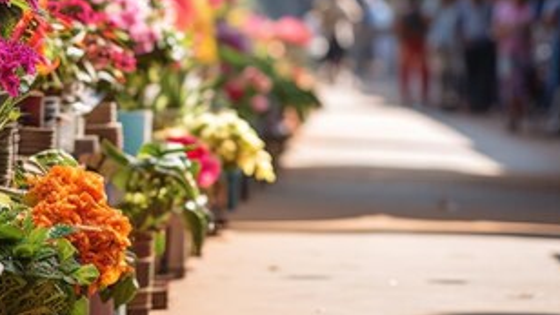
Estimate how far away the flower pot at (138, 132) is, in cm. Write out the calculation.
Edge pixels: (135, 109), (135, 154)
Physical size ≈ 21.1 cm
Size in the image = 154 - 109 = 45 px
Focal length ≈ 3660 px
Distance from the camera = focal length · physical size / size in the image = 3660 · 21.1 / 45 = 1716.1 cm
